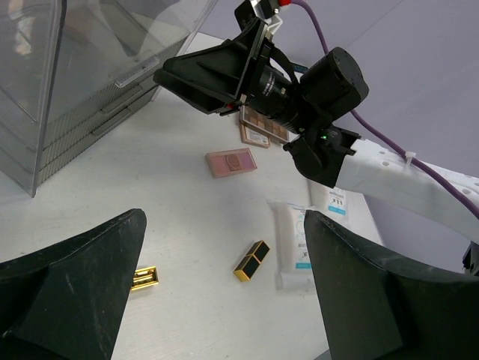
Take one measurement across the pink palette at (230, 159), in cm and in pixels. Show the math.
True size ≈ 4.7 cm
Opposite edges: (229, 151), (233, 174)
Apparent size = √((233 - 229)² + (174 - 151)²) = 23 px
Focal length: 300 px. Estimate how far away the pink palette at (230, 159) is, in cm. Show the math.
Depth = focal length · true size / apparent size = 300 · 4.7 / 23 = 61.3 cm
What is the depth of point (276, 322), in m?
0.486
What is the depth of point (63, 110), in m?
0.248
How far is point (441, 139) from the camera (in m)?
0.705
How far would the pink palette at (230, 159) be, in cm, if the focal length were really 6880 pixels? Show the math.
Depth = focal length · true size / apparent size = 6880 · 4.7 / 23 = 1405.9 cm
